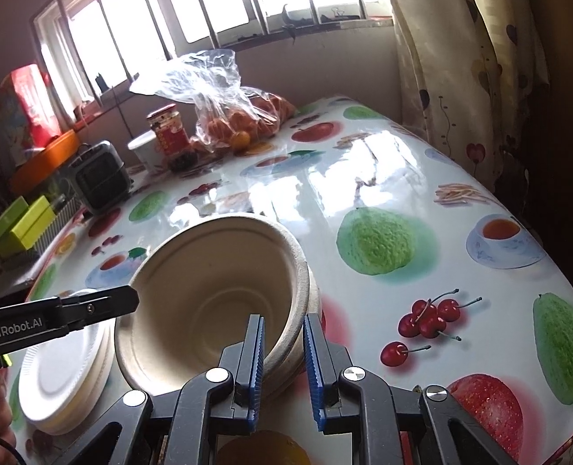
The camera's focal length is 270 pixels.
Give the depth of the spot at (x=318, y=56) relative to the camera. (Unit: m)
0.620m.

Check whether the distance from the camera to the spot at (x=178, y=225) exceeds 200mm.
Yep.

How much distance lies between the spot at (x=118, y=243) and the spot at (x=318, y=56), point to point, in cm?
65.6cm.

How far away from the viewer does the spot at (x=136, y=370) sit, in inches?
4.9in.

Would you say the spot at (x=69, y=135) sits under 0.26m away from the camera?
Nope.

